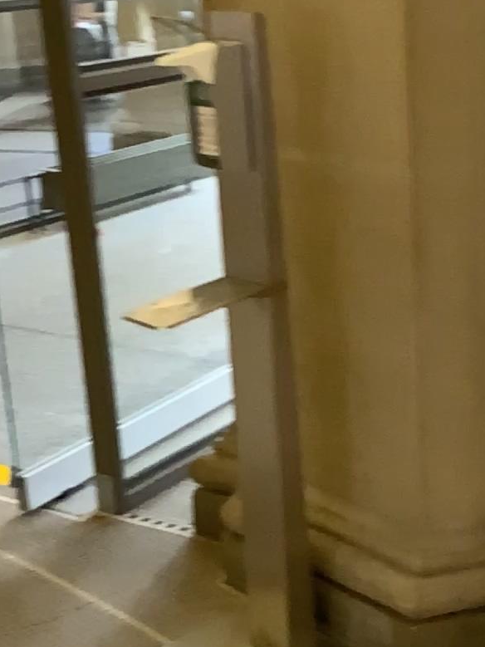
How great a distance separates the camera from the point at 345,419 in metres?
2.80

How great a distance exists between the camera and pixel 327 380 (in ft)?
9.28

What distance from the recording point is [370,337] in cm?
265

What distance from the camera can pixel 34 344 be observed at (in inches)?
194

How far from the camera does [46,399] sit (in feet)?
14.7

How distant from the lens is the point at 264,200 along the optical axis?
8.57 ft

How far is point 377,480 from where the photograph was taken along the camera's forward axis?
273cm

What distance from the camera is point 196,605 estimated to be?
3.07m
